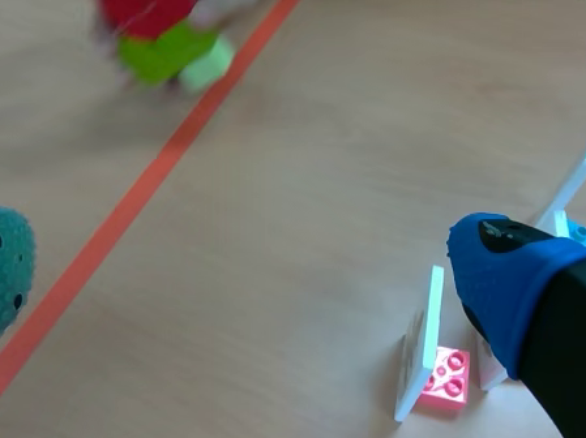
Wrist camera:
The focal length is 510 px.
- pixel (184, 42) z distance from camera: 39.4 centimeters
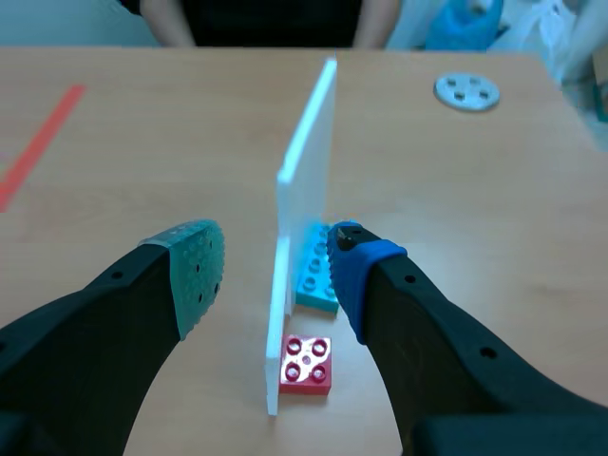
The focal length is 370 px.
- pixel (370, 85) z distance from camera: 47.7 centimeters
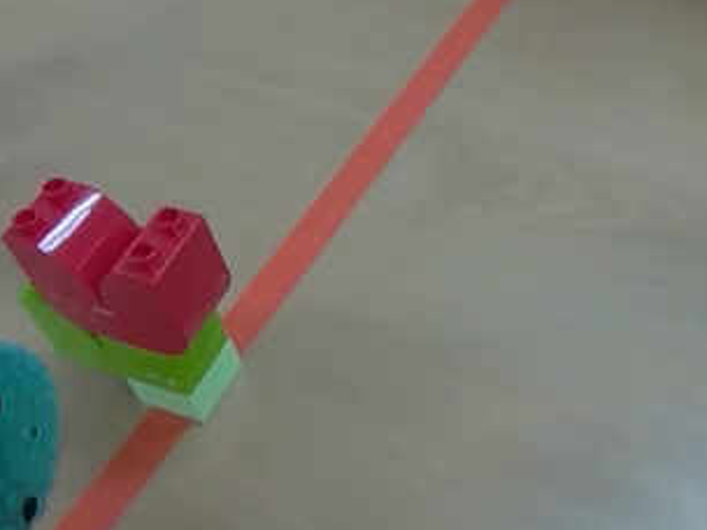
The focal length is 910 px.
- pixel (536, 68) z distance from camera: 51.1 centimeters
